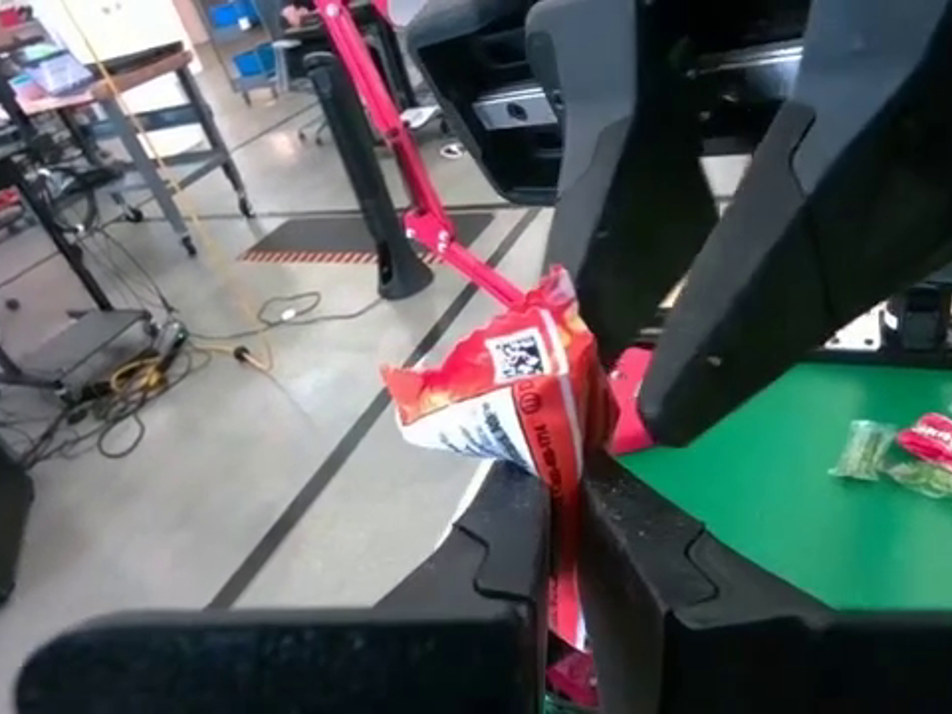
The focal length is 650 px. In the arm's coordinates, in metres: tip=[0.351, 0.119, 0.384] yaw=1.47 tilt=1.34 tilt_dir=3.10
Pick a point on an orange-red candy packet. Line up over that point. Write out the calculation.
Orange-red candy packet: at (508, 387)
Spot straight below the gripper: (562, 475)
Offset right in the image ≈ -0.004 m
Offset up in the image ≈ -0.002 m
Image right, in the arm's axes = (cos(yaw), sin(yaw)) = (cos(1.47), sin(1.47)) = (0.101, 0.995)
Image up, in the arm's axes = (-sin(yaw), cos(yaw)) = (-0.995, 0.101)
Move = offset right × image right + offset up × image up = -0.004 × (0.101, 0.995) + (-0.002) × (-0.995, 0.101) = (0.002, -0.004) m
New position = tip + move = (0.351, 0.119) + (0.002, -0.004) = (0.353, 0.115) m
Length of the move = √(0.002² + (-0.004)²) = 0.004 m
Already lined up (within 0.02 m)? 0.004 < 0.02, so yes
